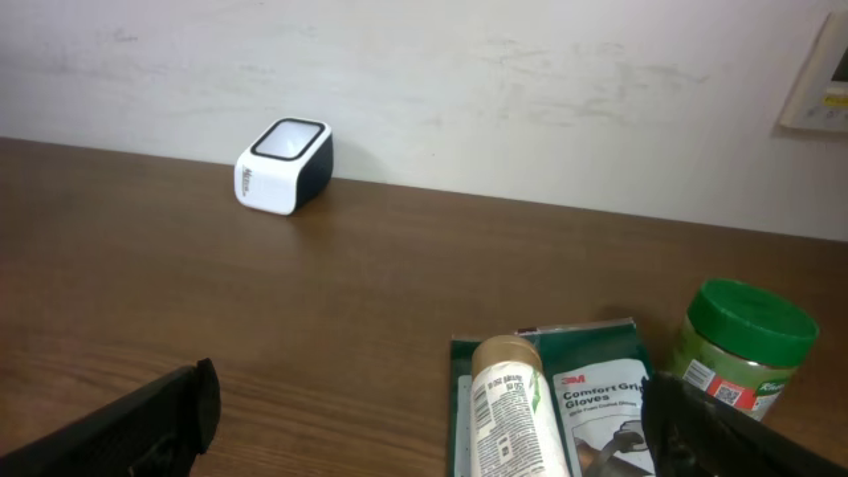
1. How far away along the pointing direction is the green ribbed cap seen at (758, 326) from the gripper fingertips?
14.0 cm.
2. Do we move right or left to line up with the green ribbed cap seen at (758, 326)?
Right.
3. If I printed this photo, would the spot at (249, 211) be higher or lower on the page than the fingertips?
Higher.
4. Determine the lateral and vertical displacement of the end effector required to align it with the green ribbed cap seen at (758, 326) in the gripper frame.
Right 20.2 cm; down 8.4 cm.
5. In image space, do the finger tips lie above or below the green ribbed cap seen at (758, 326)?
Below.
